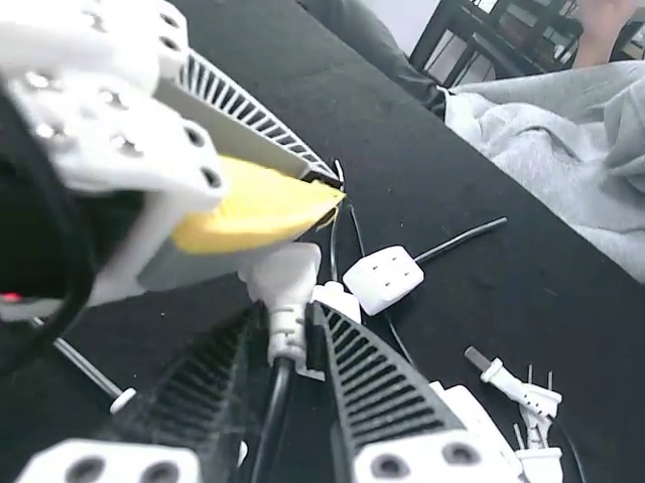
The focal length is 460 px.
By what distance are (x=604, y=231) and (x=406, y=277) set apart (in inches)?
14.34

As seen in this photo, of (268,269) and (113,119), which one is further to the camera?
(268,269)

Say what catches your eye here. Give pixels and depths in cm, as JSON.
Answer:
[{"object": "white corded block", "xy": [283, 277], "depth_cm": 12.8}]

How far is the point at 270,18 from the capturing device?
443 mm

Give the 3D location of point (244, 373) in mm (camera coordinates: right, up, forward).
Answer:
(-17, -32, 104)

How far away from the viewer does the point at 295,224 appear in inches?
4.16

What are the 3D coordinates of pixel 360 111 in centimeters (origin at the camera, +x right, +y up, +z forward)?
(3.8, 11.0, 40.3)

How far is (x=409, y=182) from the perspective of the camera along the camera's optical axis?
1.202 feet

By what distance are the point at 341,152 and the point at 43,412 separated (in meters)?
0.255

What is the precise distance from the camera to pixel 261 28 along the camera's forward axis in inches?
16.73

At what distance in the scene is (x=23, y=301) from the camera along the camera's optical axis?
3.01 inches

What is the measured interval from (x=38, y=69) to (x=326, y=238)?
0.234 m

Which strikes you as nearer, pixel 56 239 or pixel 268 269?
pixel 56 239

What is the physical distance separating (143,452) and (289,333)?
0.172 feet

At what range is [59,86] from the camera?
6.9cm

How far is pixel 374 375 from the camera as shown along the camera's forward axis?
0.097m

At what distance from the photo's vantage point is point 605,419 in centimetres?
28.9

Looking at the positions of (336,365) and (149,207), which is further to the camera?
(336,365)
